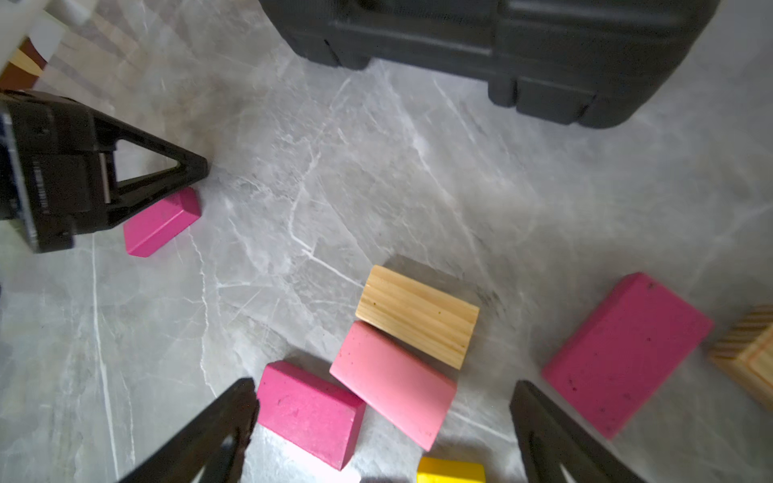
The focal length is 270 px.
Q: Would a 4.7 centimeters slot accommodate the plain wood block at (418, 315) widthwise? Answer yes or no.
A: yes
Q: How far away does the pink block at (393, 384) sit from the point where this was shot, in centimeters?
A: approx. 13.8 centimeters
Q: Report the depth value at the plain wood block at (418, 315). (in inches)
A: approx. 5.6 inches
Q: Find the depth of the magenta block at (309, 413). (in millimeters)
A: approx. 147 millimeters
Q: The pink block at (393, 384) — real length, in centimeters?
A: approx. 6.1 centimeters
